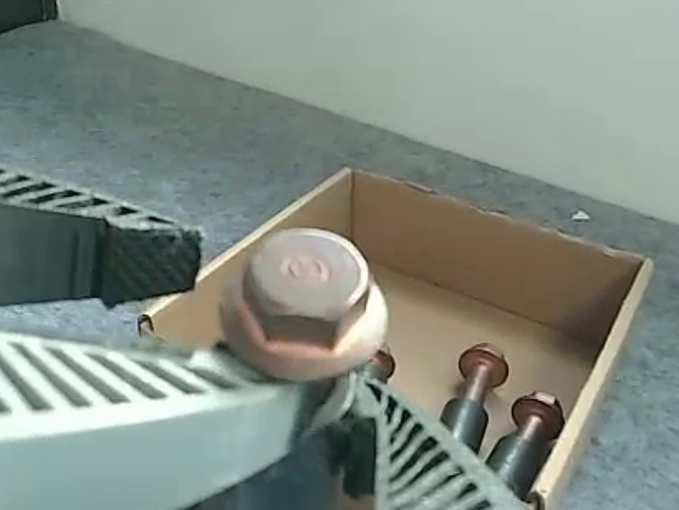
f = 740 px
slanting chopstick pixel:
not visible
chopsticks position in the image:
no chopsticks visible
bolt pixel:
302,292
